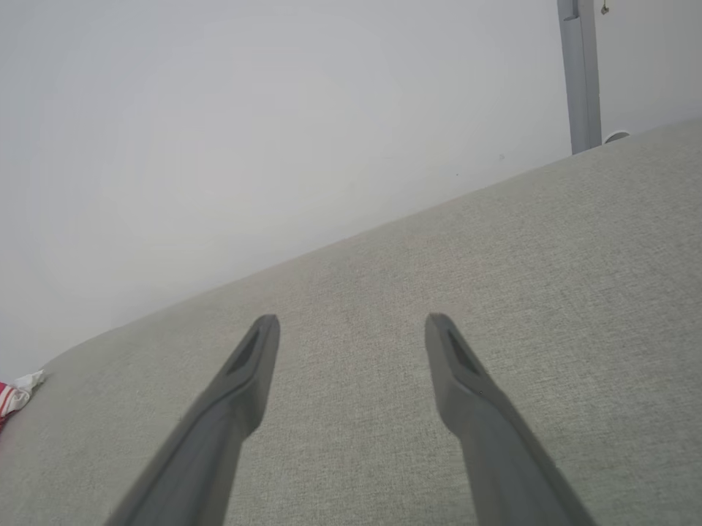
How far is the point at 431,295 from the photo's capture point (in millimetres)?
290

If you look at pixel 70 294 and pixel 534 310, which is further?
pixel 70 294

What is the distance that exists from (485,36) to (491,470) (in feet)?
1.782

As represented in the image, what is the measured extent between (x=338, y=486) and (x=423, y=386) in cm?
7.7

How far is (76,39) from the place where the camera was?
1.525ft

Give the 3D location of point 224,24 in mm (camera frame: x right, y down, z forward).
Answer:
(-164, -310, 458)

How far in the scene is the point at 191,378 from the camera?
13.40 inches

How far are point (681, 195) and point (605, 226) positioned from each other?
6.3 cm

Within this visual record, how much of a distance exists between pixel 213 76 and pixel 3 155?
0.391 meters

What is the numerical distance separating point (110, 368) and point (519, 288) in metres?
0.474

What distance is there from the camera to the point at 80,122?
0.529m

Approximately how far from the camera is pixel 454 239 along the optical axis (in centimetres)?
34.1

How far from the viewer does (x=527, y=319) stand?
0.779 feet

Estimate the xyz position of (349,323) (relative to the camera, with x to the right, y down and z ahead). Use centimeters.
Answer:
(-0.2, 5.1, 30.4)

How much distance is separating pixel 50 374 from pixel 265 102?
1.738 ft

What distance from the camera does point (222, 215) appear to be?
61.9 centimetres

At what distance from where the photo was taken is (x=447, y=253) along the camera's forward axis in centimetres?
32.7

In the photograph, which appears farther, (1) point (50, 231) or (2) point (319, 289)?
(1) point (50, 231)

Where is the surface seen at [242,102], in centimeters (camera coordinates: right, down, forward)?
(-15.6, -23.1, 51.5)

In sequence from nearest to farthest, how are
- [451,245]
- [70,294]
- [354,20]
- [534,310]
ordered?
[534,310], [451,245], [354,20], [70,294]

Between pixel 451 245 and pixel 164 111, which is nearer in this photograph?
pixel 451 245

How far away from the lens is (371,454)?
0.214 m

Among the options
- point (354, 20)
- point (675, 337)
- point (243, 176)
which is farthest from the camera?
point (243, 176)
